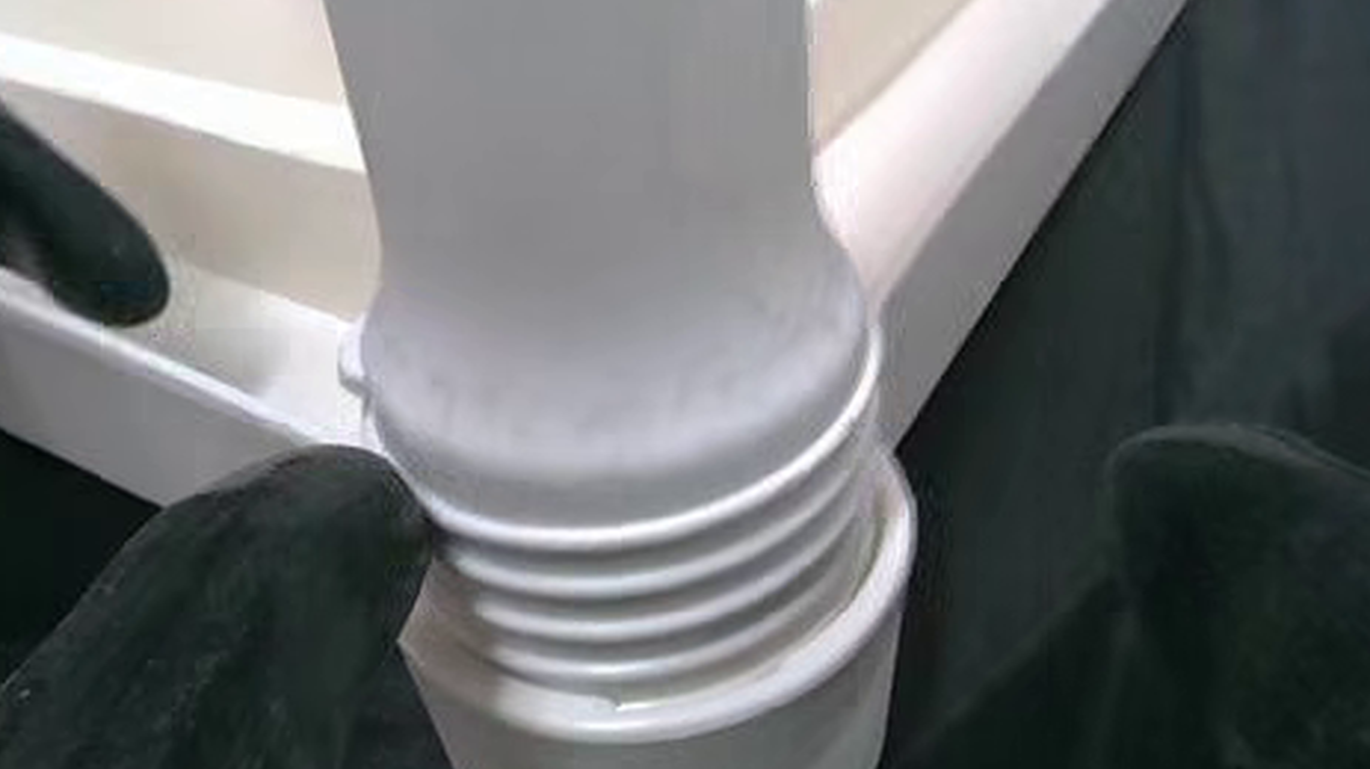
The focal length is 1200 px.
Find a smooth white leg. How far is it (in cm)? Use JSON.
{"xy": [619, 353], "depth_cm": 8.5}
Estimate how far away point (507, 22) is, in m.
0.07
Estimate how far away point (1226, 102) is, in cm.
25.9
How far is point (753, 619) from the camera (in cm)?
9.7
